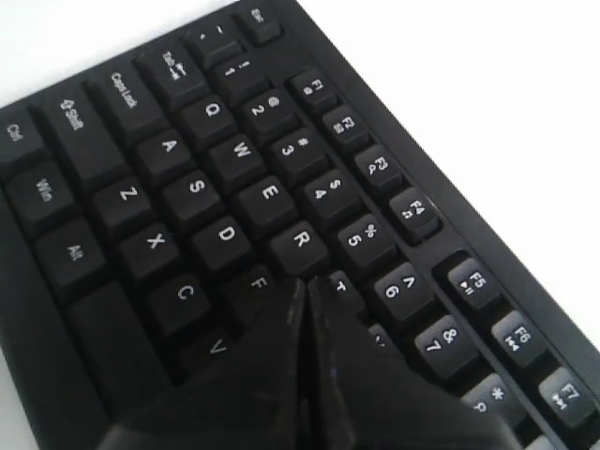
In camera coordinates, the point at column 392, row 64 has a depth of 0.202 m.
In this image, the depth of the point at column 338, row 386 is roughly 0.067 m.
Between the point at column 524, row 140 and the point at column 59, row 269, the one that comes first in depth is the point at column 59, row 269.
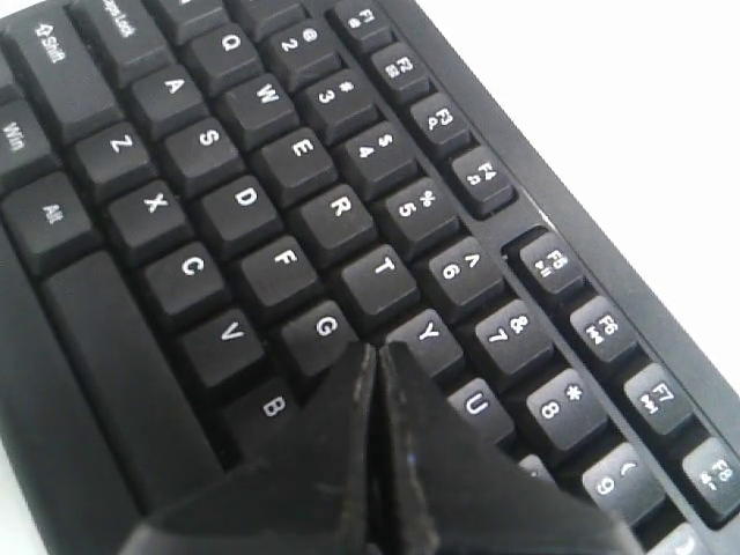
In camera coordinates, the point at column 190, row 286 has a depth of 0.130 m.
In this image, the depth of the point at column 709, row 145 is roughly 0.186 m.
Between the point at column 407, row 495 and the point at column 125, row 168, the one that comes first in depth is the point at column 407, row 495.
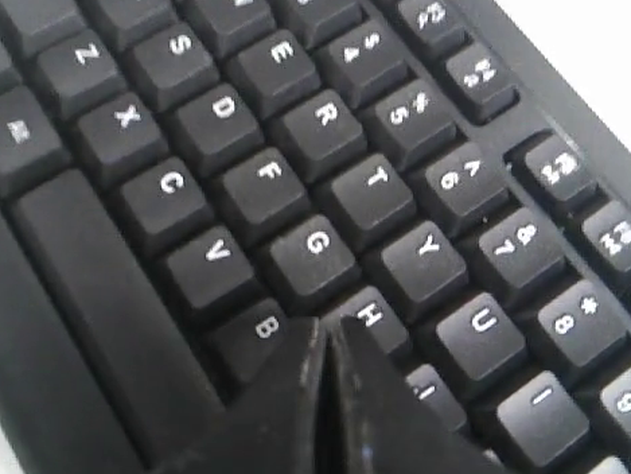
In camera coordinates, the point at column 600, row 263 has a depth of 0.141 m.
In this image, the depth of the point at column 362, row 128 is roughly 0.151 m.
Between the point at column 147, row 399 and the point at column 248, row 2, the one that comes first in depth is the point at column 147, row 399.
